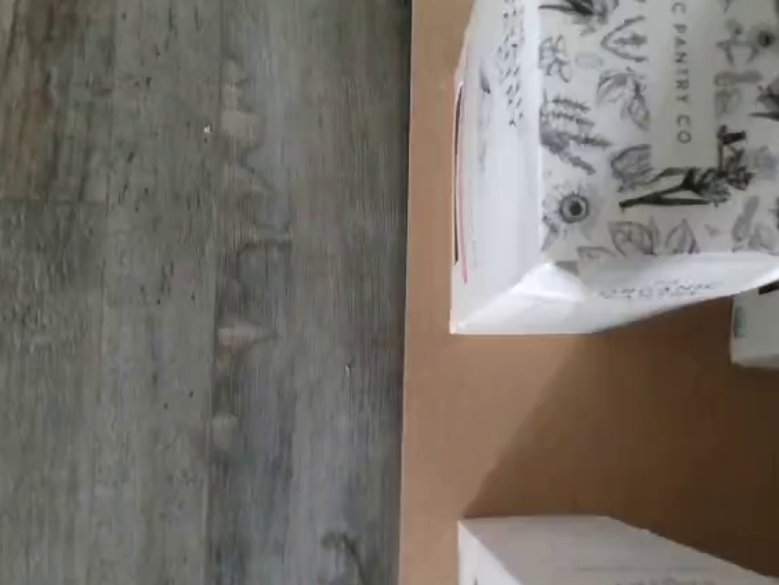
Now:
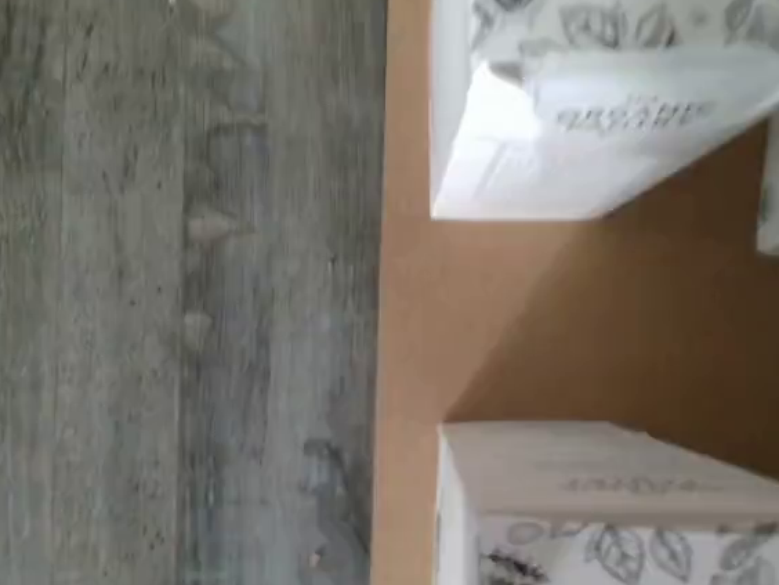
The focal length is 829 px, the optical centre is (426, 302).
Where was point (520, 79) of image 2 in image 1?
[576, 271]
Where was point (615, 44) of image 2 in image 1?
[651, 251]
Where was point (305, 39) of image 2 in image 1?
[326, 167]
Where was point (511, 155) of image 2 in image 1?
[547, 306]
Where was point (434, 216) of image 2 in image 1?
[453, 332]
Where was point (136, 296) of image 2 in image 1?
[169, 400]
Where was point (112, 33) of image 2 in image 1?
[151, 162]
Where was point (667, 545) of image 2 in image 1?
out of view
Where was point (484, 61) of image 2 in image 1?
[551, 260]
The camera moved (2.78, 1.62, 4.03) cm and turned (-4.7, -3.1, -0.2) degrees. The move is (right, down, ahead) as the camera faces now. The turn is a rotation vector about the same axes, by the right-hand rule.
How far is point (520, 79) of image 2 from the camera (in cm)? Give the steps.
Match in image 1: (576, 271)
Lens distortion: small
Without the rotation = (576, 271) rotated by (4.7, 3.1, 0.2) degrees = (624, 202)
Parallax in y = 202 - 79 = 123 px
Pixels from centre = 202 - 302 = -100 px
Depth = (focal length × move down - pixels from centre × move ahead) / parallax = (829 × 1.62 - (-100) × 4.03) / 123 = (1342.98 - (-403)) / 123 = 1745.98 / 123 = 14.2 cm
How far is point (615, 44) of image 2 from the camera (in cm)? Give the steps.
Match in image 1: (651, 251)
Lens distortion: small
Without the rotation = (651, 251) rotated by (4.7, 3.1, 0.2) degrees = (702, 182)
Parallax in y = 182 - 44 = 138 px
Pixels from centre = 182 - 302 = -120 px
Depth = (focal length × move down - pixels from centre × move ahead) / parallax = (829 × 1.62 - (-120) × 4.03) / 138 = (1342.98 - (-483.6)) / 138 = 1826.58 / 138 = 13.2 cm
